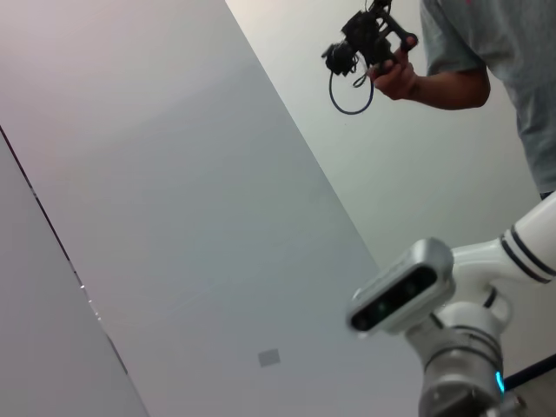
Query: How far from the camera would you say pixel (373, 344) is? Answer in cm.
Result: about 78.2 cm
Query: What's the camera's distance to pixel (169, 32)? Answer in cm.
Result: about 81.2 cm
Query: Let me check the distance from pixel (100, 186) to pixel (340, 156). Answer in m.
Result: about 1.187 m
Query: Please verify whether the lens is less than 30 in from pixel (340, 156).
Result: no
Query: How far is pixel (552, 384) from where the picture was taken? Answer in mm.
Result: about 2008 mm
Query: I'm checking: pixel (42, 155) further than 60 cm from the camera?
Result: yes
